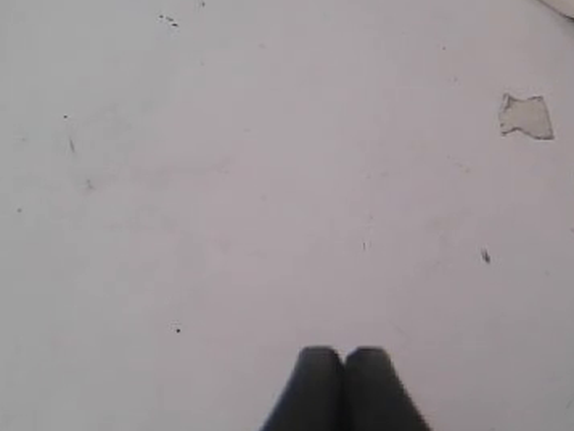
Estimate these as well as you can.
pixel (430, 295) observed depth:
24.6 cm
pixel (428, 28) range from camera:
32.0 cm
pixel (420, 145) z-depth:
28.2 cm
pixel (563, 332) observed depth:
24.6 cm
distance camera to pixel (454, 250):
25.8 cm
